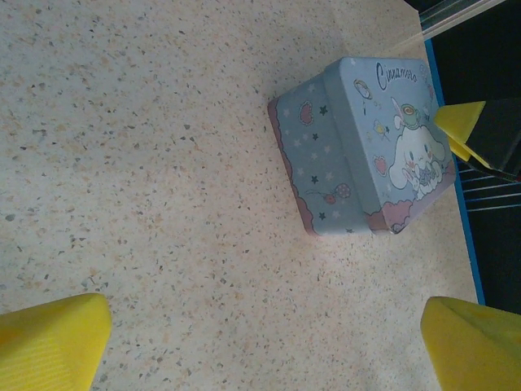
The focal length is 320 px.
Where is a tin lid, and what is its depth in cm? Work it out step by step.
Location: (383, 98)
Opposite edges: (371, 58), (415, 216)
Apparent size = √((415 - 371)² + (216 - 58)²) = 164 px
Actual size ≈ 12.6 cm
Distance = focal length × actual size / apparent size = 320 × 12.6 / 164 = 24.6 cm
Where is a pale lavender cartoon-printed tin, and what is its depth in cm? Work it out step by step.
Location: (366, 152)
Opposite edges: (339, 60), (391, 232)
Apparent size = √((391 - 339)² + (232 - 60)²) = 180 px
Actual size ≈ 12.3 cm
Distance = focal length × actual size / apparent size = 320 × 12.3 / 180 = 21.9 cm
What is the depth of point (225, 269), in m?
0.214
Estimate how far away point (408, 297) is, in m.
0.372
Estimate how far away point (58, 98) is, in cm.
16.4
